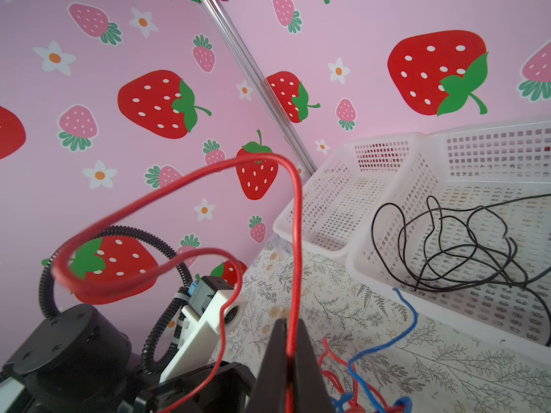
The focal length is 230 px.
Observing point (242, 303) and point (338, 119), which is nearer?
point (242, 303)

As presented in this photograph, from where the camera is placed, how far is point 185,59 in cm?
66.5

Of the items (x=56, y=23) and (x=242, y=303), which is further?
(x=56, y=23)

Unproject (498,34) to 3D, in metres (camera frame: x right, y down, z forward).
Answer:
(0.379, -0.273, 0.361)

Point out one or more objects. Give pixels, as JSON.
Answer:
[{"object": "black cable", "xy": [464, 243]}, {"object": "red cable", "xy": [298, 228]}]

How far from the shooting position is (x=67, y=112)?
0.541 meters

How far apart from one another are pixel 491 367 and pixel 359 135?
0.574m

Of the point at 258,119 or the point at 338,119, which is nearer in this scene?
the point at 338,119

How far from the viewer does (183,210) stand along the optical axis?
68.5cm

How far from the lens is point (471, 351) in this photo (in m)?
0.289

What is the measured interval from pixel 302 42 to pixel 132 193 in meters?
0.578

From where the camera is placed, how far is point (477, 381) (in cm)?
26.9

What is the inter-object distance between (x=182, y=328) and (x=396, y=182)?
406 millimetres

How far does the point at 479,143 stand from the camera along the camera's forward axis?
0.401 metres

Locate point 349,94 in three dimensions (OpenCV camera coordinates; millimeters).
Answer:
(206, -290, 618)

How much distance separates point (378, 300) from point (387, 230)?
4.75 inches

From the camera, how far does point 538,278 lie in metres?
0.283

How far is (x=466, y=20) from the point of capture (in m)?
0.376
